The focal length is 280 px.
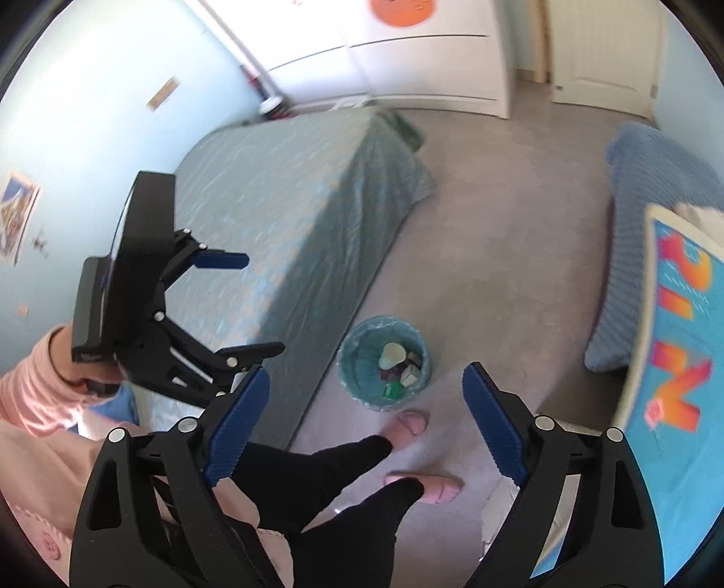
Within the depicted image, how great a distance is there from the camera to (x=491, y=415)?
85 millimetres

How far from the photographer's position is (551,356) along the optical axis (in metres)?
0.748

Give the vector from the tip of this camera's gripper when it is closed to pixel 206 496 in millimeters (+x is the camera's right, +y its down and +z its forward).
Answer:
(-40, 12, -84)

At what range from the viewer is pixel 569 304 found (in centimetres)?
77.4

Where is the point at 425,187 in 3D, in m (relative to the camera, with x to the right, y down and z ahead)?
(0.241, -0.435, 1.043)

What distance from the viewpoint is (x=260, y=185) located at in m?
0.863

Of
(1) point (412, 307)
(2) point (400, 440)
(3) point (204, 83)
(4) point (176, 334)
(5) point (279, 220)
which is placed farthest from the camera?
(3) point (204, 83)

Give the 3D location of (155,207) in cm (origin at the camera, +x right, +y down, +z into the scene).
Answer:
(-10.3, -4.3, 10.3)

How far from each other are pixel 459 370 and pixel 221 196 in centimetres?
111.3

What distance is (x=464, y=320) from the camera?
910 mm

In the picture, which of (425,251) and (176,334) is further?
(425,251)

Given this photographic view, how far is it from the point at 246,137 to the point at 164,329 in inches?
51.37

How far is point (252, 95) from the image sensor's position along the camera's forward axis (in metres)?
1.619

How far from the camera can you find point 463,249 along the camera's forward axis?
3.267ft

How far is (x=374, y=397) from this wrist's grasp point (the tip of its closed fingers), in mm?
635

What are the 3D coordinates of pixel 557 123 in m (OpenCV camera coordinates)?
(1.031, -0.922, 1.005)

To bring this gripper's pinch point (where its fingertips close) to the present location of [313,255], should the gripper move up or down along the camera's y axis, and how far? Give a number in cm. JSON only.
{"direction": "up", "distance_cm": 14.7}

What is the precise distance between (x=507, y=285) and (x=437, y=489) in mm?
729

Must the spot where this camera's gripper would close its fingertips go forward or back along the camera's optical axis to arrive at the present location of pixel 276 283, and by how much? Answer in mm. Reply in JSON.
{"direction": "forward", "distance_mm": 568}

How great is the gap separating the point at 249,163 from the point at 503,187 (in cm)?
105.9

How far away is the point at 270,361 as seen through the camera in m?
0.739

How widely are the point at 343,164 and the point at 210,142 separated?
120.4cm

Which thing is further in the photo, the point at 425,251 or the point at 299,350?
the point at 425,251

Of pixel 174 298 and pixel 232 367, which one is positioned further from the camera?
pixel 174 298

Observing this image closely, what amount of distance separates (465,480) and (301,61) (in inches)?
92.65

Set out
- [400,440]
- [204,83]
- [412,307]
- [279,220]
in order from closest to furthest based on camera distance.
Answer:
[279,220] < [400,440] < [412,307] < [204,83]

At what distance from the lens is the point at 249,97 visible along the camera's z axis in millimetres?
1614
